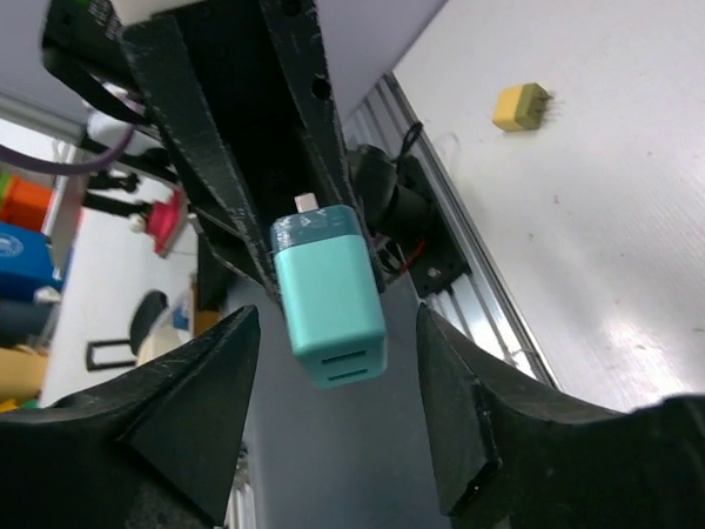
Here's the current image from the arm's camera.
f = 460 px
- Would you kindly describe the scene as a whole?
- A teal block-shaped charger with a dark end is held up in front of a pair of black gripper fingers, against a dark metal mechanism. A small yellow plug lies on a pale surface to the right. The blurry background on the left shows a cluttered workspace with blue, orange and red items.
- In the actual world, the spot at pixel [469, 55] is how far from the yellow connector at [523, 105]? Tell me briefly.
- Just about 17 centimeters.
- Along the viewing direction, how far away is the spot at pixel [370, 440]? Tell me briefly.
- 54 centimeters, roughly.
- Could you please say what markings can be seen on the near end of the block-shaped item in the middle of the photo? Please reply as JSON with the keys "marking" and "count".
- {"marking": "narrow dark slots", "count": 2}
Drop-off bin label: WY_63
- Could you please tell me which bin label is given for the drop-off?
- The drop-off bin label is WY_63.
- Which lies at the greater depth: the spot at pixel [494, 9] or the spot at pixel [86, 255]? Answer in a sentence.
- The spot at pixel [86, 255] is deeper.
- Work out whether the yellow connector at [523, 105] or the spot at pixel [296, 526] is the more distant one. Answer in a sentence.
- The spot at pixel [296, 526] is the more distant one.
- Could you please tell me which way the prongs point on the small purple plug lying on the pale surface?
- The small plug on the pale surface is actually yellow rather than purple, and its prongs point to the right.
